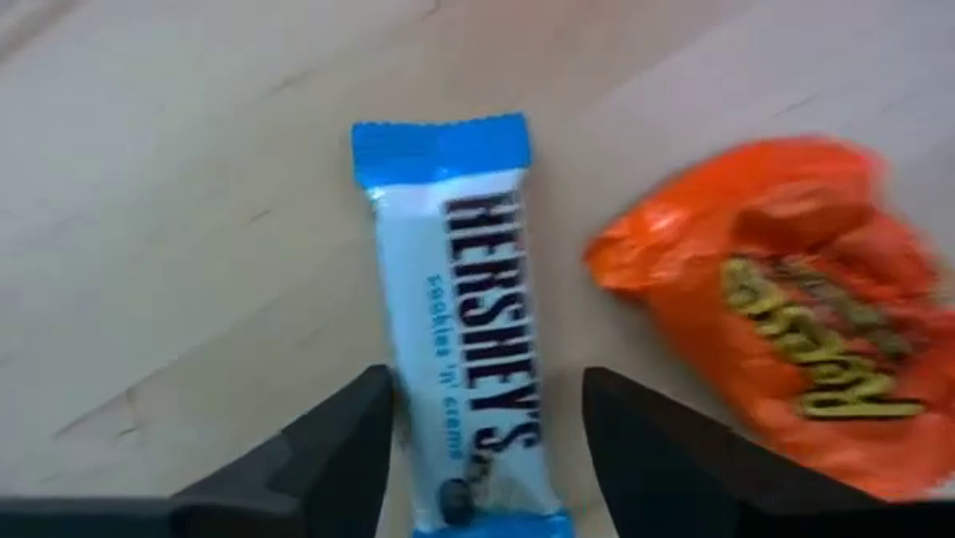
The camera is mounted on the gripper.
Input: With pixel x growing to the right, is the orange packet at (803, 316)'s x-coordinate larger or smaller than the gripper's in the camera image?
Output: larger
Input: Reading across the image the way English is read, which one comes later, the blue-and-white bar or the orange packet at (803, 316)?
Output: the orange packet
